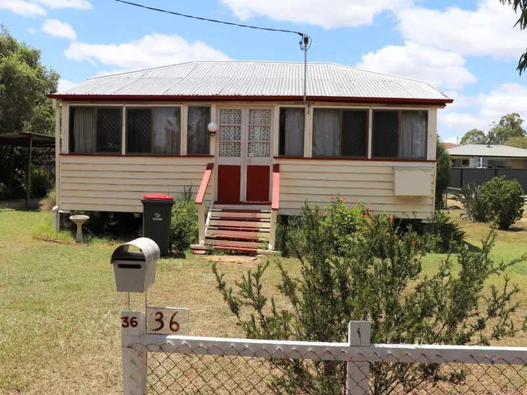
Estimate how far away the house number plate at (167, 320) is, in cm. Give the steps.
Edges: (146, 320), (188, 321)
True size: about 23.6 cm
Size in the image = sqrt((188 - 146)^2 + (321 - 320)^2) = 42 px
Focal length: about 560 px
Depth = focal length * true size / size in the image = 560 * 23.6 / 42 = 314.7 cm
